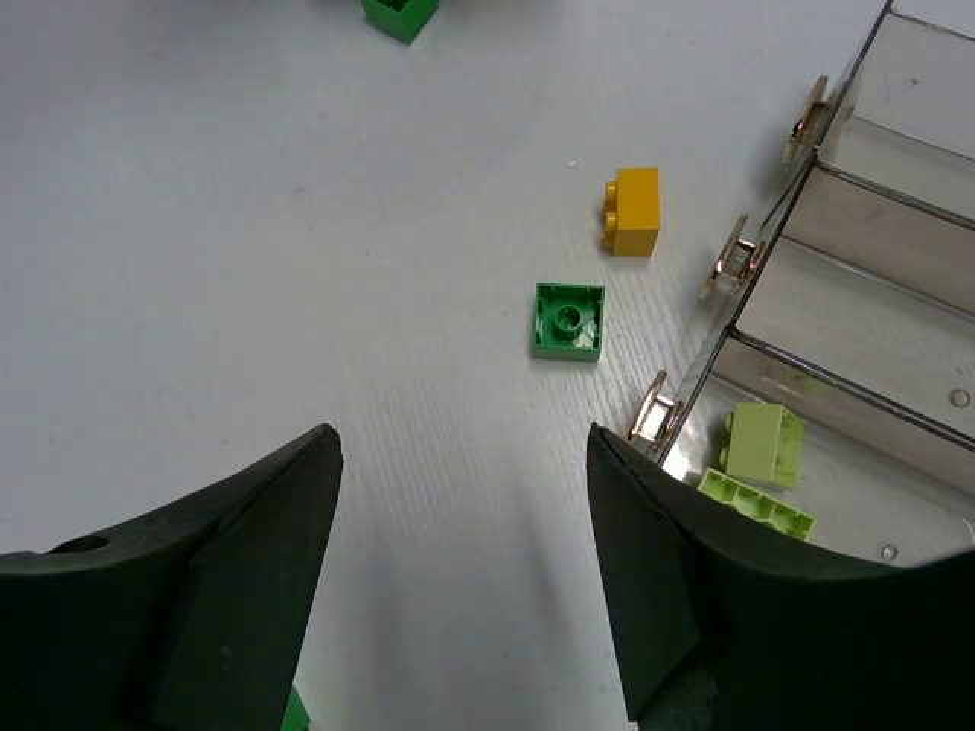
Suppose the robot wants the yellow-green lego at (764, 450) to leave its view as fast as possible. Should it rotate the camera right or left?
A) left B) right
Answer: A) left
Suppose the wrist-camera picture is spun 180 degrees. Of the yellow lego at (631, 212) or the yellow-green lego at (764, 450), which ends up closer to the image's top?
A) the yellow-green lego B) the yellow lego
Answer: A) the yellow-green lego
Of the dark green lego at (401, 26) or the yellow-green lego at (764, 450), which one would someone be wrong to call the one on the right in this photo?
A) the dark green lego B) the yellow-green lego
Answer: A) the dark green lego
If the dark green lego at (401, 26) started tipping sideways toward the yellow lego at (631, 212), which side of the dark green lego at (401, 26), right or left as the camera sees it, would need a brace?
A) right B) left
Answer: A) right
